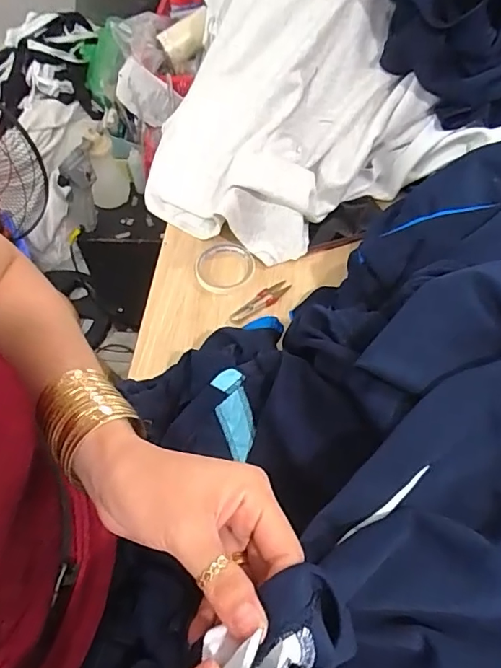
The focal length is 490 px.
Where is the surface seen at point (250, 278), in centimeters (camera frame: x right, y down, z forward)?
(0.1, -8.1, 71.1)

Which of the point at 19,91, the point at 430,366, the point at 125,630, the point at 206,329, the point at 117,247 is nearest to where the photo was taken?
the point at 430,366

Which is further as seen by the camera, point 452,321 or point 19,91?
point 19,91

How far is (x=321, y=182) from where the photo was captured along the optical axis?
739 millimetres

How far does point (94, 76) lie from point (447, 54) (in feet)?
4.219

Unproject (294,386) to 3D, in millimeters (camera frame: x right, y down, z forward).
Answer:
(45, 53, 496)

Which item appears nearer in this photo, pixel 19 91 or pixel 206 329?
pixel 206 329

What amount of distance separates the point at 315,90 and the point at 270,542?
27.11 inches

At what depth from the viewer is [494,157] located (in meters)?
0.578

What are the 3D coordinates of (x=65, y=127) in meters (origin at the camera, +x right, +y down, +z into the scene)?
(-0.609, -0.680, 1.601)

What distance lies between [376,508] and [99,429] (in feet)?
0.650

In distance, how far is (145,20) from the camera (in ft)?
4.578

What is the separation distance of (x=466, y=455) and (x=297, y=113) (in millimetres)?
575

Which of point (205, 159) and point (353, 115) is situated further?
point (205, 159)

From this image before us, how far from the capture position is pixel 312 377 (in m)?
0.487

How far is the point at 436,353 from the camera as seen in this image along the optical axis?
0.402 metres

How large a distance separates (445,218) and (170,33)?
121.1 cm

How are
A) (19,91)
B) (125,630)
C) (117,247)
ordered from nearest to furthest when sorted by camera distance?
(125,630)
(117,247)
(19,91)

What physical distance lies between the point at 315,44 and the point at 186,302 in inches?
16.03

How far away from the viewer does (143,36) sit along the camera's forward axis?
1.383 metres

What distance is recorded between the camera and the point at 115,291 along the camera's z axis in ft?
4.103

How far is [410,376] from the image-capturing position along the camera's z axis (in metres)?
0.394

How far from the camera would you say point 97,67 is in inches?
61.96
